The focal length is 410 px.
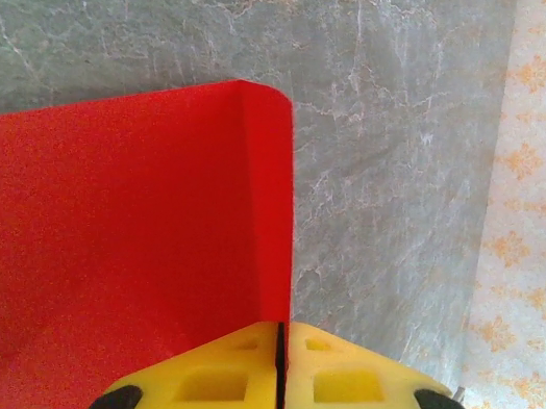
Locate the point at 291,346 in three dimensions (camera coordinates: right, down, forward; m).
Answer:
(0.004, 0.028, 0.080)

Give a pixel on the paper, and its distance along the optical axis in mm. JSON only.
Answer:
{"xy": [109, 256], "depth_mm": 109}

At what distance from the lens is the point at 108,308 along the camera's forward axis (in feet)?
0.363

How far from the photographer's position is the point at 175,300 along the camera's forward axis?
128mm

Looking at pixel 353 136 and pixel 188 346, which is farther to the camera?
pixel 353 136

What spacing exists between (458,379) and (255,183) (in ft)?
2.041

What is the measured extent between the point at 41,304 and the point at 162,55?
2.84 inches

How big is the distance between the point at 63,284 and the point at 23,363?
0.019 m

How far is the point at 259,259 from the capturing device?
0.522 feet

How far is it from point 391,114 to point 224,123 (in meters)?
0.158

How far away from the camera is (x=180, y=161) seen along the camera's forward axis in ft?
0.402

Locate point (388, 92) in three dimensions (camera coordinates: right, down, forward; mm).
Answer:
(71, -69, 249)

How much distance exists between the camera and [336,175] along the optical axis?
0.210 meters

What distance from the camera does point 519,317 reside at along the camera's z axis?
642 mm

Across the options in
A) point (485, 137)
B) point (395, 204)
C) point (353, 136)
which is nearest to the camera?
point (353, 136)

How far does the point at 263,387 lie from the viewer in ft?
0.218

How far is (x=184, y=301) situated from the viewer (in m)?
0.132

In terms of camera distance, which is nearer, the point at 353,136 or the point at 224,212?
the point at 224,212
